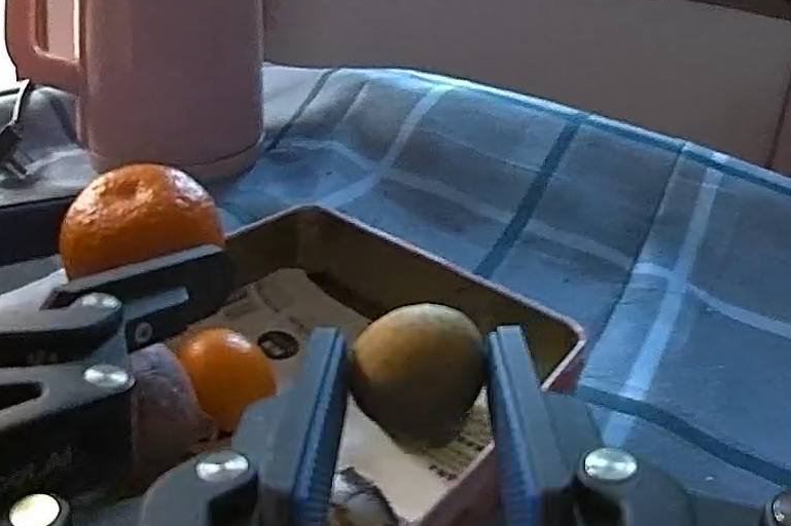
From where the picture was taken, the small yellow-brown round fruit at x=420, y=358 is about 11.1 centimetres away.
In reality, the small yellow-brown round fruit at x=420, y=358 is 2.5 centimetres wide.
